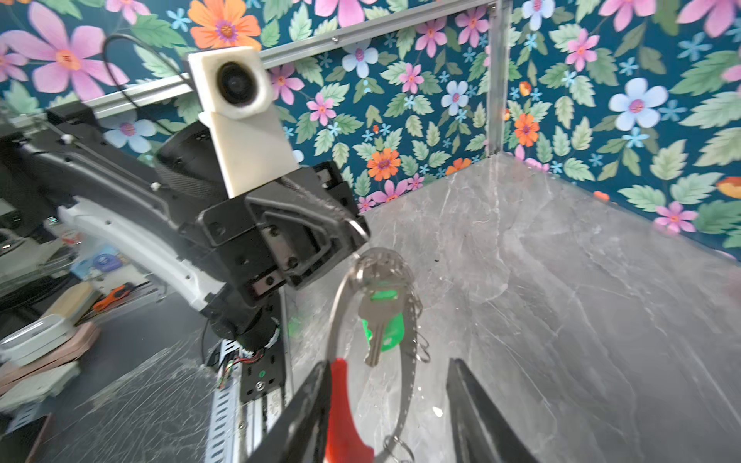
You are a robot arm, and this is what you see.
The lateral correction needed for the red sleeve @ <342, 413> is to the left.
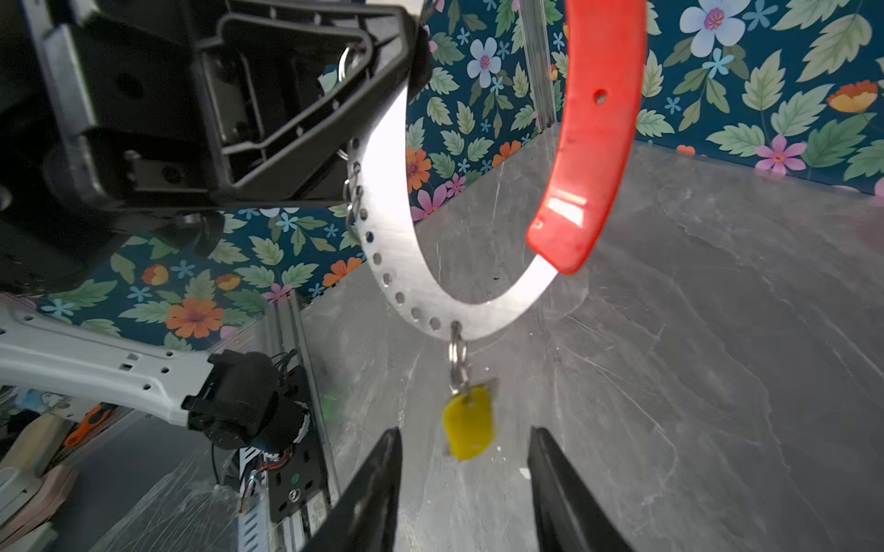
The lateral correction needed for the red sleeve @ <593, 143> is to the right.
